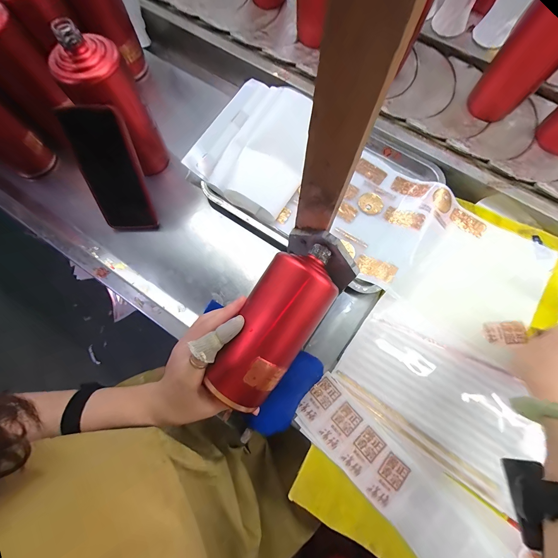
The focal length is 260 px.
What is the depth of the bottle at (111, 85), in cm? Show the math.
Endpoints: (51, 23), (168, 162)
True size ≈ 26.1 cm
Apparent size = √((168 − 51)² + (162 − 23)²) = 182 px
Depth = focal length × true size ÷ apparent size = 260 × 26.1 ÷ 182 = 37.3 cm
